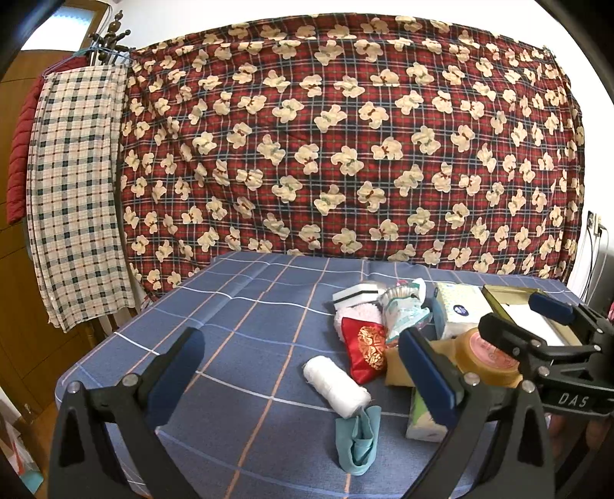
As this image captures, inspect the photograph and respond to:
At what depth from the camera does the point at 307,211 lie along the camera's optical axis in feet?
1.909

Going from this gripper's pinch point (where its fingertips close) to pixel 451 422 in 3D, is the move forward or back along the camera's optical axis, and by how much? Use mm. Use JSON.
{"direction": "back", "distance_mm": 78}

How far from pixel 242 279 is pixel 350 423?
1.223ft

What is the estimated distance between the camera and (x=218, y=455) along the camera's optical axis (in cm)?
14.5

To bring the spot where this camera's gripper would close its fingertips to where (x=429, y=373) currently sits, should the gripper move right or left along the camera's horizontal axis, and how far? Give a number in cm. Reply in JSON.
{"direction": "right", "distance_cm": 5.0}

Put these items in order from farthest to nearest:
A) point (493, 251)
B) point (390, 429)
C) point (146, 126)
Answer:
1. point (146, 126)
2. point (493, 251)
3. point (390, 429)

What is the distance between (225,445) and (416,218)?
594 millimetres

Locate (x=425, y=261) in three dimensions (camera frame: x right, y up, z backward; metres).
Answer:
(0.346, 0.002, -0.585)

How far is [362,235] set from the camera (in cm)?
58.2

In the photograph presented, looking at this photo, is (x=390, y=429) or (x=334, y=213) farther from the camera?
(x=334, y=213)

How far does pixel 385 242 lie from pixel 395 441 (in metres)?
0.493

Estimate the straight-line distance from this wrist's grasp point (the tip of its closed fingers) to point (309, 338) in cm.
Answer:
19.8

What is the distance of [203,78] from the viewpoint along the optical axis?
0.502 metres

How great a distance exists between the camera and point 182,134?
1.815 ft

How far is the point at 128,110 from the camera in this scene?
22.25 inches

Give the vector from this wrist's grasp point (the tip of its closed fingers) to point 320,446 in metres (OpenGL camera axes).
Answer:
(0.018, -0.129, -0.031)

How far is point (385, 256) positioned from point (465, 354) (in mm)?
417

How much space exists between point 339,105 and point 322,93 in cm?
5.8

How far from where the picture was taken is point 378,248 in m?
0.590

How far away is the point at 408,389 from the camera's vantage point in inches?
8.56

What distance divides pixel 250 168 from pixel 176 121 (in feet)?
1.000

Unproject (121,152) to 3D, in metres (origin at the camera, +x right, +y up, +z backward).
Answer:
(-0.667, 0.411, -0.615)

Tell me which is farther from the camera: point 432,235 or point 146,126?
point 146,126

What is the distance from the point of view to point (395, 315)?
0.268m

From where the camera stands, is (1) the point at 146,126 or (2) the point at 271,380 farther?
(1) the point at 146,126

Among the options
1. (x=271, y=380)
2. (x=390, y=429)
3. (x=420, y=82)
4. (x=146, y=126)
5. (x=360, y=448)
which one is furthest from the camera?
(x=146, y=126)

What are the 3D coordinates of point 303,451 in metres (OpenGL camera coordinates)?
(0.003, -0.166, -0.157)
